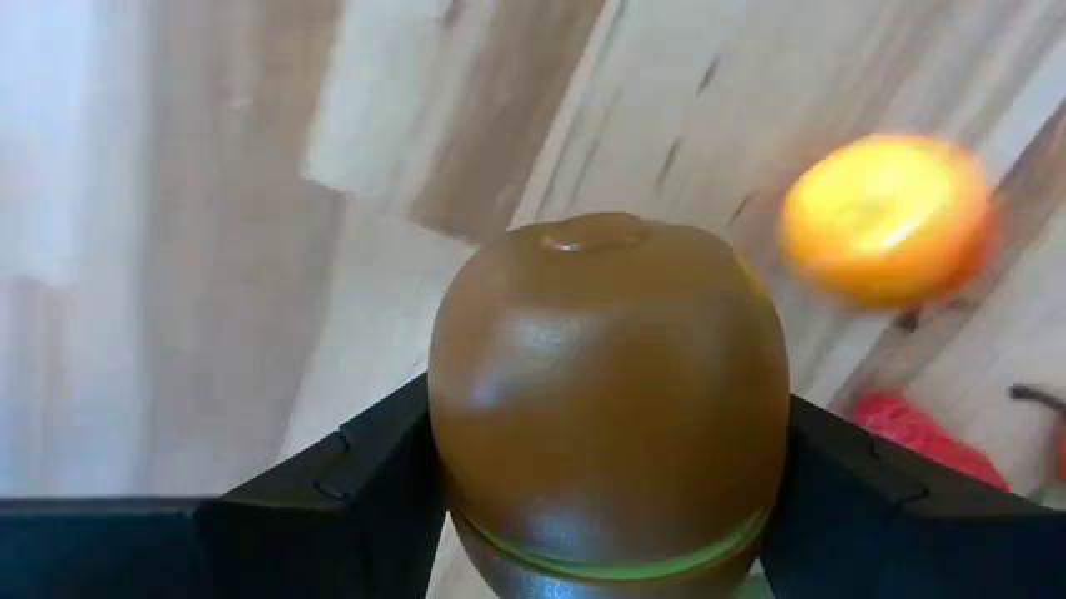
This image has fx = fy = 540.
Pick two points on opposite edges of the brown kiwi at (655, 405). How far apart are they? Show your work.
True size: about 5.1 cm
Edges: (428, 405), (788, 405)
Size in pixels = 788 - 428 = 360 px
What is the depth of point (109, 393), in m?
0.139
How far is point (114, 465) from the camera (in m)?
0.148
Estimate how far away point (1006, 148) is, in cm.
10.8
